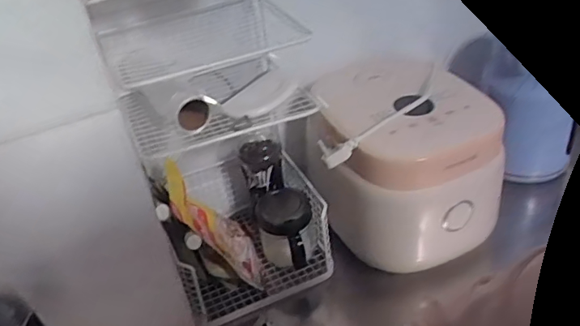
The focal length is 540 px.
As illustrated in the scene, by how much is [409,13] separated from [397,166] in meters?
0.388

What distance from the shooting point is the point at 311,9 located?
2.725 ft

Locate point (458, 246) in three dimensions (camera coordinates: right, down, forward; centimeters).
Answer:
(23.1, 11.4, 73.7)

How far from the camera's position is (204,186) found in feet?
2.889

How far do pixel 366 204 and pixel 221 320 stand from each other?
0.848 feet

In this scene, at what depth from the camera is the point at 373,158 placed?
67.5cm

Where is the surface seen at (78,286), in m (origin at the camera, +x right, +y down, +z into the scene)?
(-0.223, 0.130, 0.565)

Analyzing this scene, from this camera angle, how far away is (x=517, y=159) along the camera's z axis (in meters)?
0.877

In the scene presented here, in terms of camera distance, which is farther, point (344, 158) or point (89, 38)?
point (344, 158)

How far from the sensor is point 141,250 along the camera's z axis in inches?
23.51

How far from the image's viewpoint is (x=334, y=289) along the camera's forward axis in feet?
2.588

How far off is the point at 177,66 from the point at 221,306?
0.343 meters

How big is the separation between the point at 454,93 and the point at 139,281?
0.476 metres

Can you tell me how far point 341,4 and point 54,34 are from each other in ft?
1.727

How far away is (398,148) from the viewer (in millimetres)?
680

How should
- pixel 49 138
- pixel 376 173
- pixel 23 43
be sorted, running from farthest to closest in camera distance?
pixel 376 173 → pixel 49 138 → pixel 23 43

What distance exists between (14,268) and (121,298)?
12.2 cm

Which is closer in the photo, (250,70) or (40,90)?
(40,90)

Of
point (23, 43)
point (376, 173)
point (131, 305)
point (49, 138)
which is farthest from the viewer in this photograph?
point (376, 173)

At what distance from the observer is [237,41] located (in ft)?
2.458

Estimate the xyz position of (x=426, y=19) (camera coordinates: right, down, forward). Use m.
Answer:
(0.248, -0.262, 0.978)

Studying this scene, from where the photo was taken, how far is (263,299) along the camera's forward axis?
0.760 m

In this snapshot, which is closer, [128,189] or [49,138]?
[49,138]
